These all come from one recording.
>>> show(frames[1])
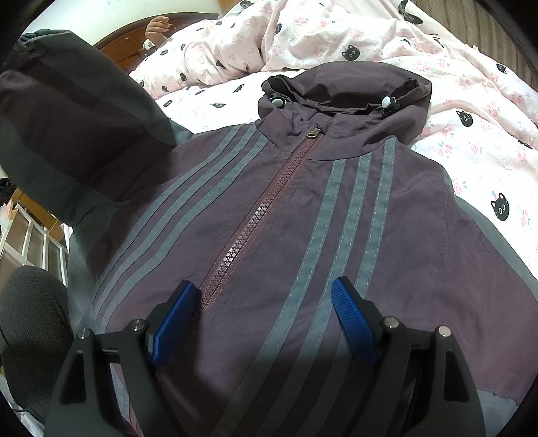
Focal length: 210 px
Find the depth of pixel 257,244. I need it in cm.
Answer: 12.0
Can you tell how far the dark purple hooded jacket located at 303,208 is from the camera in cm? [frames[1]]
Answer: 12.6
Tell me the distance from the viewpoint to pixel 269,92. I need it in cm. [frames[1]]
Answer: 22.1
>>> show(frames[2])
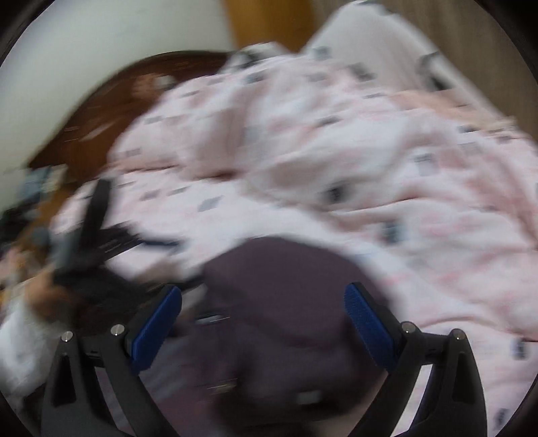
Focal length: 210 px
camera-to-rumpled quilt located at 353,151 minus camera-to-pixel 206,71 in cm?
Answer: -99.1
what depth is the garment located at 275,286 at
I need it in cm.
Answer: 19.7
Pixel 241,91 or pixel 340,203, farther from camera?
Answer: pixel 241,91
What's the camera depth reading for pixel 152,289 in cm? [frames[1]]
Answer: 11.4
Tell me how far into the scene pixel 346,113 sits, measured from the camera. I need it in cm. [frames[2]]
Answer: 24.0
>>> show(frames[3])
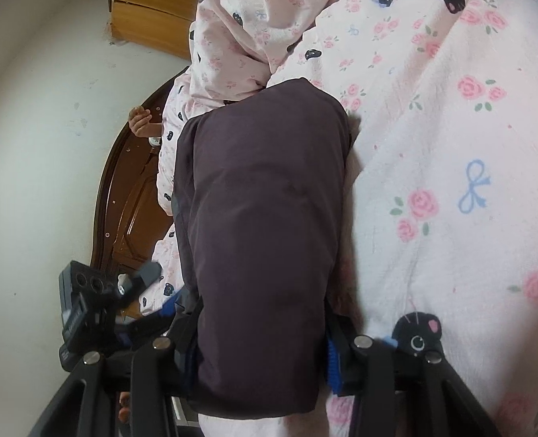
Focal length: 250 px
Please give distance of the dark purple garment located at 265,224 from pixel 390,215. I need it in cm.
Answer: 5.3
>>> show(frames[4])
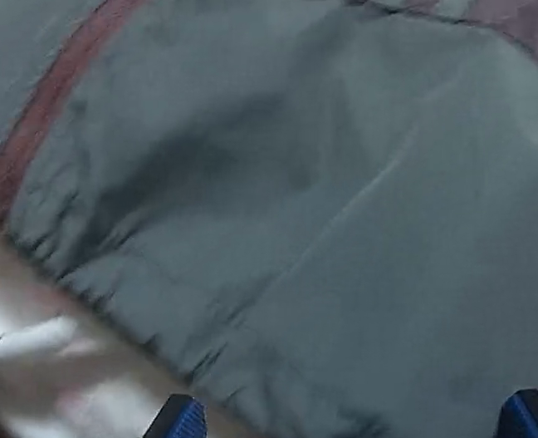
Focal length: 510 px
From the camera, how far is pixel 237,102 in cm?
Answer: 14.8
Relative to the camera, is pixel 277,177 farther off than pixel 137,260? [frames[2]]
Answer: No
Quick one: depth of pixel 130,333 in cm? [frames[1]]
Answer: 6.1
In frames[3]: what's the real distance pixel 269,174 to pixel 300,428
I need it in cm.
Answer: 12.4
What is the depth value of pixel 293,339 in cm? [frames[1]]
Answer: 8.8
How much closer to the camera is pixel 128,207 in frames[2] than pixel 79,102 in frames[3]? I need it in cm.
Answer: 69.6
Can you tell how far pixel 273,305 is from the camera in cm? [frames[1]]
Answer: 10.0
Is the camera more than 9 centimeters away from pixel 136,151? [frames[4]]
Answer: Yes
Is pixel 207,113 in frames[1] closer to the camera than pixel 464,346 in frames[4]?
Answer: No
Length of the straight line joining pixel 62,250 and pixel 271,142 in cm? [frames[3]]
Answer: 165.0
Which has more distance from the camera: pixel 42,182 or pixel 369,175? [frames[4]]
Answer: pixel 42,182
